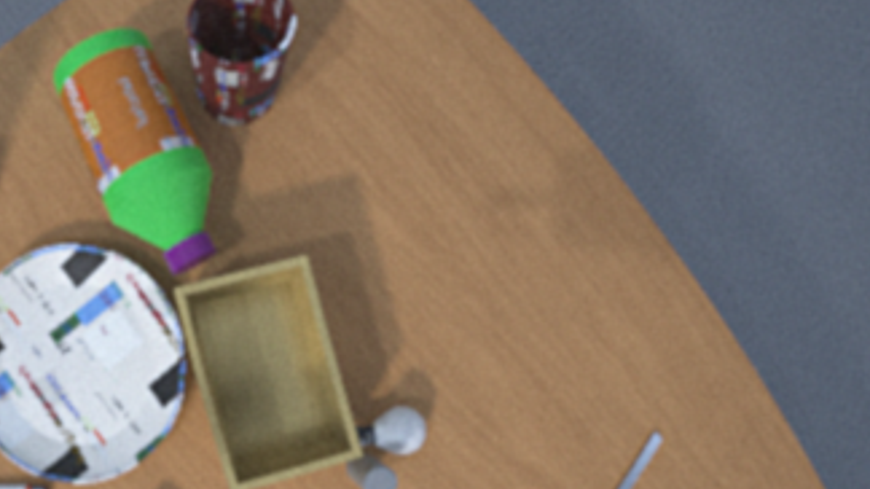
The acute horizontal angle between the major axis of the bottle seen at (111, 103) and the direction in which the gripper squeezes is 61°.
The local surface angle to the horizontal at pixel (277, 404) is 0°.
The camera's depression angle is 69°.
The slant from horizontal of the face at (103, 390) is 0°.
